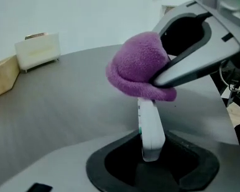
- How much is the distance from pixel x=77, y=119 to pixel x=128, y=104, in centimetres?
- 8.8 cm
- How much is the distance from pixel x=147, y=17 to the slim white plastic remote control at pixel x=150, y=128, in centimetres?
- 151.9 cm
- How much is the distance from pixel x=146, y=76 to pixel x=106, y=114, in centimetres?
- 9.6 cm
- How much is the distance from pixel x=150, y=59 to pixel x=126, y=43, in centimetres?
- 3.0 cm
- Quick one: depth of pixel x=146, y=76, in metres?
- 0.086 m
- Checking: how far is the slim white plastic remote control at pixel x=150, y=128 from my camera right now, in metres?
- 0.083 m
